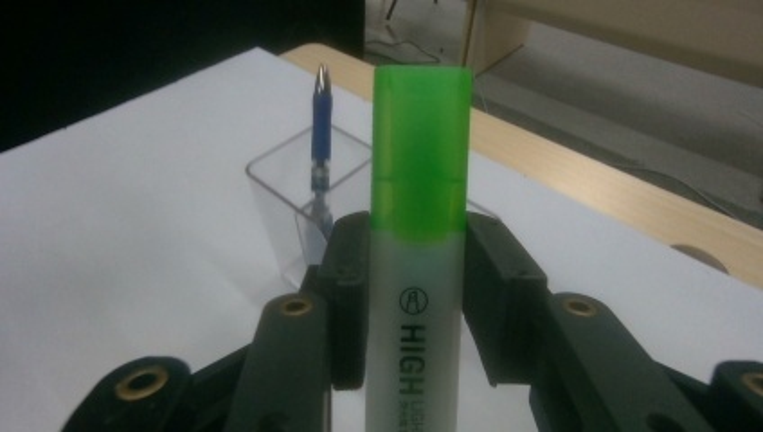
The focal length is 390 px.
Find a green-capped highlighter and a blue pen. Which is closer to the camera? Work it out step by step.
Green-capped highlighter: at (421, 94), depth ≈ 7.6 cm
Blue pen: at (319, 135), depth ≈ 23.0 cm
Compare the depths: 7.6 < 23.0
Answer: green-capped highlighter
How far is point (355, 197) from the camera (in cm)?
23.3
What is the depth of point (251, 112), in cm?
42.5
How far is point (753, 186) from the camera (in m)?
1.36
